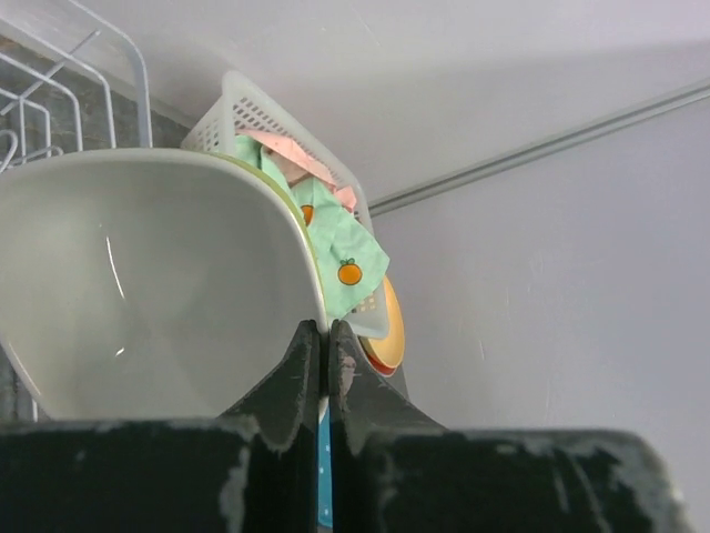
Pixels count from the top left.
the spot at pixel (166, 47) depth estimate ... 0.48 m
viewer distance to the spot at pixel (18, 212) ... 0.14 m
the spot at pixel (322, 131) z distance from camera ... 0.73 m
